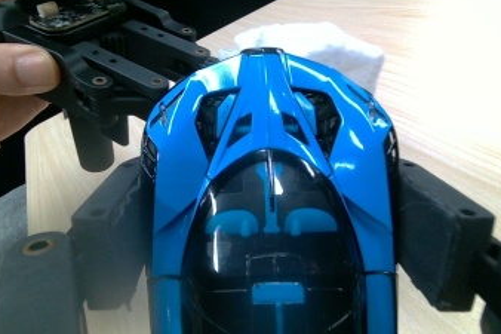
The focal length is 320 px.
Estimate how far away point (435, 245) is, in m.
0.070
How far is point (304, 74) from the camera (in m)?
0.082
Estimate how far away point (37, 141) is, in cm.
44.3
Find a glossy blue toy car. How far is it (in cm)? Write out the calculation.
Position in the image: (269, 144)
Opposite edges: (151, 191), (389, 191)
Span in pixels = 389 - 151 = 238 px
Physical span ≈ 5.4 cm
Distance from the camera = focal length · physical span / span in pixels = 320 · 5.4 / 238 = 7.3 cm
